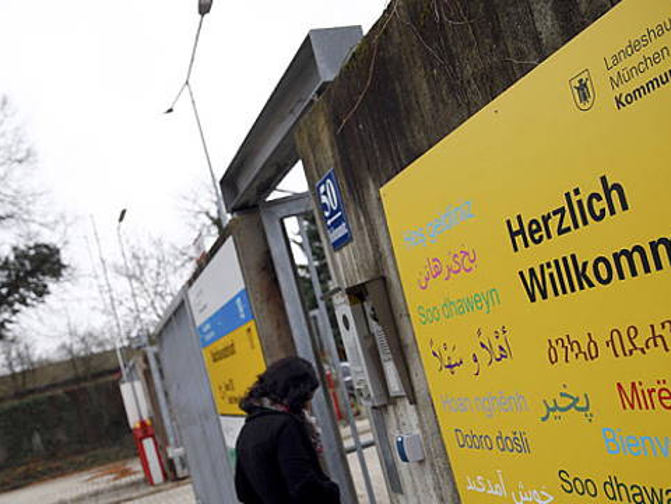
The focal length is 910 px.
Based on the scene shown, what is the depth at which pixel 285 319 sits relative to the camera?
19.6ft

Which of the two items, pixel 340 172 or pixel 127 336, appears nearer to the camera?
pixel 340 172

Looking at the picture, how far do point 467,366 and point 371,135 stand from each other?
40.6 inches

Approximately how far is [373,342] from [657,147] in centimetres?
215

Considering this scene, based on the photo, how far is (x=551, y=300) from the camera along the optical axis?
248 centimetres

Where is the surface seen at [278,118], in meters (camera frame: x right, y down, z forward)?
(-0.31, -0.74, 5.03)

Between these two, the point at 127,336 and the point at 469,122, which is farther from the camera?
the point at 127,336

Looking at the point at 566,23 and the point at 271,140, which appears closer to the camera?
the point at 566,23

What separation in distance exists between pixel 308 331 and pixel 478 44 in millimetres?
3560

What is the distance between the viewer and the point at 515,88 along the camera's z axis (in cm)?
247

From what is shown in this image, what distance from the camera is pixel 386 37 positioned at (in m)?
3.31

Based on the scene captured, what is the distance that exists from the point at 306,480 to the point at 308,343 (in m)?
1.77

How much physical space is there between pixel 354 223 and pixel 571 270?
1713mm

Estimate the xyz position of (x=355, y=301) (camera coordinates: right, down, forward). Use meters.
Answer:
(0.09, 0.22, 3.96)

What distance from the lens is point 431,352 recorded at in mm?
3370

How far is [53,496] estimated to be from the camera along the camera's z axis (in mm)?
24759

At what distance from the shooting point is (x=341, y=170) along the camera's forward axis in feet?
13.0

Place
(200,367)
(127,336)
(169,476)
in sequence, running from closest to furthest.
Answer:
(200,367), (169,476), (127,336)

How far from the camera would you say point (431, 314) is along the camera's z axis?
3.28 meters

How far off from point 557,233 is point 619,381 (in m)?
0.40

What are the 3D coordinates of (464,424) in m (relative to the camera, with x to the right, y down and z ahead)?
(0.46, 0.61, 3.25)

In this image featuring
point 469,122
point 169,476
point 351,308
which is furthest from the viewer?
point 169,476

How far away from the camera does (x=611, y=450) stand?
239 cm
